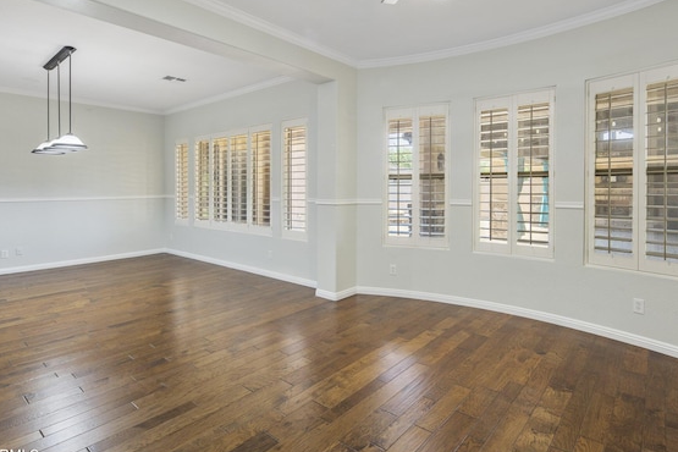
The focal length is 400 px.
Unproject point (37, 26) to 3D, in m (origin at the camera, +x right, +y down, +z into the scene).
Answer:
(-2.88, -1.91, 3.77)

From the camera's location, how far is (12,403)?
248 centimetres

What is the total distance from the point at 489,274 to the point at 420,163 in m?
1.44

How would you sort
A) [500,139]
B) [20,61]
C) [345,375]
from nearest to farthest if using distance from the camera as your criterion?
[345,375] < [500,139] < [20,61]

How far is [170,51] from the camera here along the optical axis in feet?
14.5

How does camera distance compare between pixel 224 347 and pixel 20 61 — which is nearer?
pixel 224 347

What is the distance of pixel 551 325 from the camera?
150 inches

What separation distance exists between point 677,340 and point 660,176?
4.24 ft

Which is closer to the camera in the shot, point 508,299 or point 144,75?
point 508,299

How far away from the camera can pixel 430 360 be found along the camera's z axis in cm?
308

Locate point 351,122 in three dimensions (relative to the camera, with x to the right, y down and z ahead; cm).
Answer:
(15, -126, 481)

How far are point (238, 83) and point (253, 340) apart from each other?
3.91 m

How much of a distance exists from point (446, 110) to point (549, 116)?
106cm

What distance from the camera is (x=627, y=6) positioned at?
3.22 metres

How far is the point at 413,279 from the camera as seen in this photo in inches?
186

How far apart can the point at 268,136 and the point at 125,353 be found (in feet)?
11.7

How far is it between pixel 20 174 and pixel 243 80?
3.92 metres

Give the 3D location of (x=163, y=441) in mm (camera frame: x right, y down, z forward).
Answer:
(-922, 1130, 2116)

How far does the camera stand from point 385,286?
16.1 feet

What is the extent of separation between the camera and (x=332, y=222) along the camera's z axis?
15.5 feet

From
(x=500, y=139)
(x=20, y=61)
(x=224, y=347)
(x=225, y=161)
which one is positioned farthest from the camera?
(x=225, y=161)

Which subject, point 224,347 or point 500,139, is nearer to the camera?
point 224,347

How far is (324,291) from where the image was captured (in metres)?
4.84
